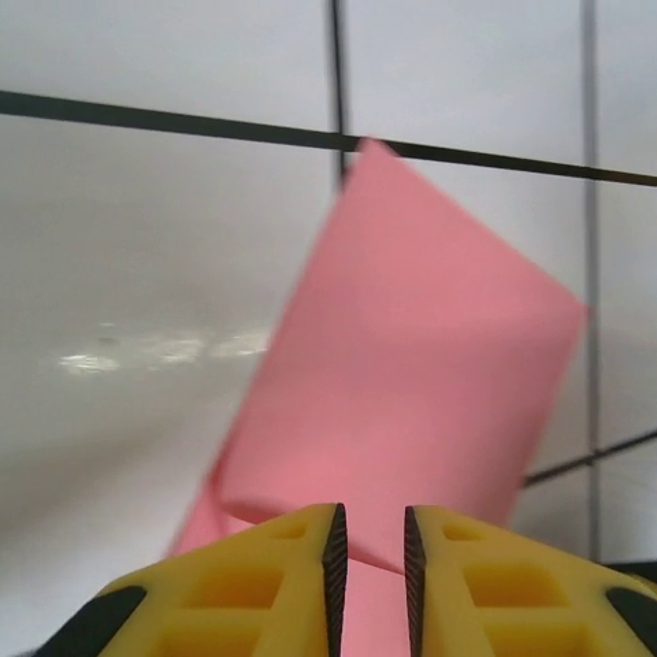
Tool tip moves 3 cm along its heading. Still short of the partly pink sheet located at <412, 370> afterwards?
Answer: yes
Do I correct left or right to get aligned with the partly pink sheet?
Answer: With the gripper as reference, the partly pink sheet sits to the right.
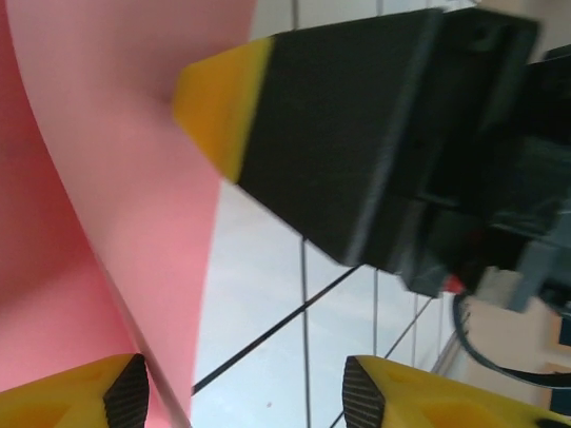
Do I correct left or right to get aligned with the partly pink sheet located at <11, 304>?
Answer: With the gripper as reference, the partly pink sheet located at <11, 304> sits to the left.
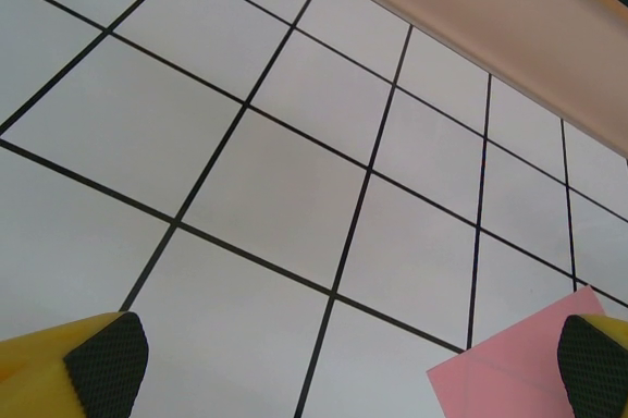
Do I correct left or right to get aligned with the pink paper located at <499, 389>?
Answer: With the gripper as reference, the pink paper sits to the right.
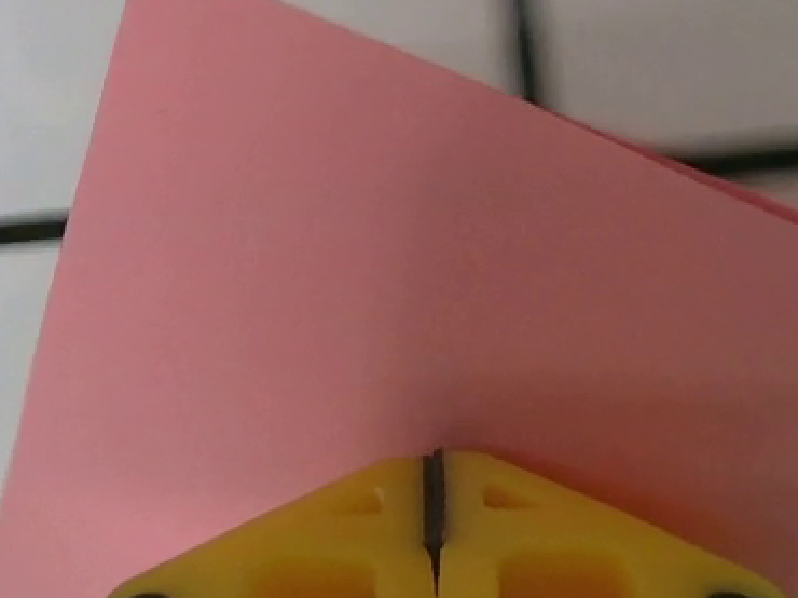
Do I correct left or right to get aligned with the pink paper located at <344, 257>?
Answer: With the gripper as reference, the pink paper sits to the left.
